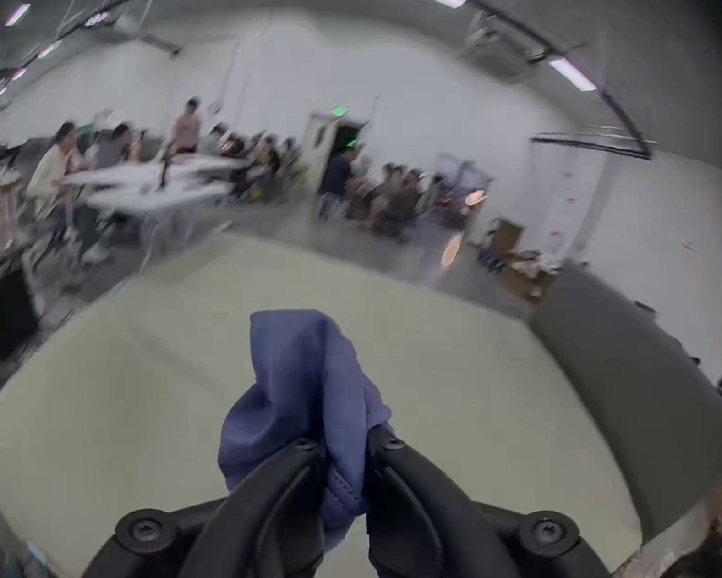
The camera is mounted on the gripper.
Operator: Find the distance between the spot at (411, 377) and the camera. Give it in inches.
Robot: Approximately 30.1 in
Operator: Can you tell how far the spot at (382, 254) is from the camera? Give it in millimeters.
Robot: Approximately 3803 mm
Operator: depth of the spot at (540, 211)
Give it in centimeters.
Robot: Approximately 653.1 cm
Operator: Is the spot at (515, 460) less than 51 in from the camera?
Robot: Yes
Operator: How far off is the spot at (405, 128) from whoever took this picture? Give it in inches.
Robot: Approximately 230.7 in
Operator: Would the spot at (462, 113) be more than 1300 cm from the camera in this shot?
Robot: No
